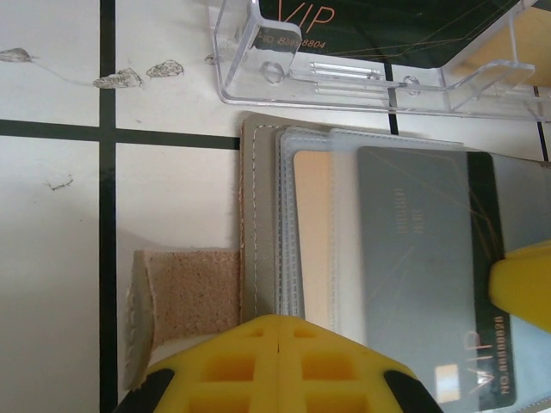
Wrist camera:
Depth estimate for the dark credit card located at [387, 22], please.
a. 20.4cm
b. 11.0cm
b
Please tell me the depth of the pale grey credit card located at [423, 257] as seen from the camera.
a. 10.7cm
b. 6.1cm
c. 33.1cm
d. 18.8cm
a
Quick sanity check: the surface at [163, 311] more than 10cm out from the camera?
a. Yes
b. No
b
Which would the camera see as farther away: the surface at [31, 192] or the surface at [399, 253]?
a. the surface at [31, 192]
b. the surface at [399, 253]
b
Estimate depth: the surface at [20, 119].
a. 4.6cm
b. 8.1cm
b
